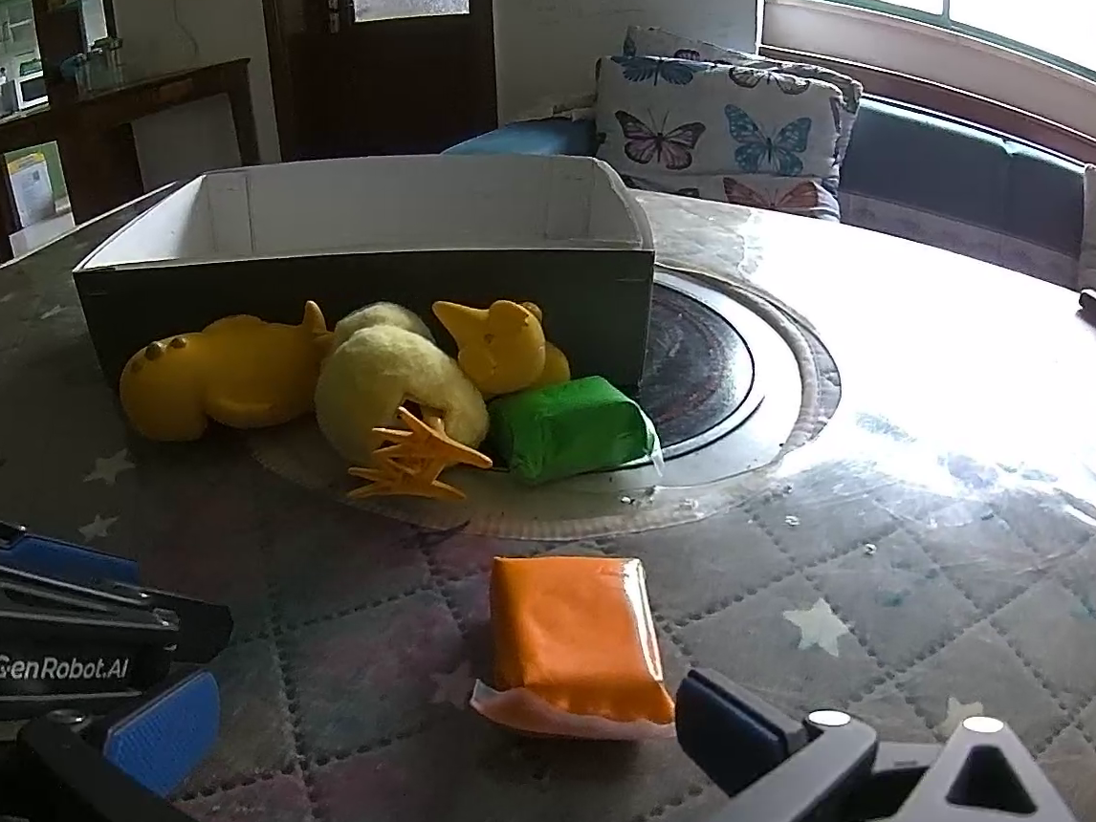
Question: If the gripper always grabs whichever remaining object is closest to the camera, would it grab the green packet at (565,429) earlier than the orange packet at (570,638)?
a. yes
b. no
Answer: b

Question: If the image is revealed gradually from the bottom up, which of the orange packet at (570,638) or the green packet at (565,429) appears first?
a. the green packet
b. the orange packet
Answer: b

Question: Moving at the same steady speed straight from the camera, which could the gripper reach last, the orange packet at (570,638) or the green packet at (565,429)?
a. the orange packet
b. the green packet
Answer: b

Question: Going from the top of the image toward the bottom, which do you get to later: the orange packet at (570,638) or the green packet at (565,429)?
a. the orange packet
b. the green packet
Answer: a

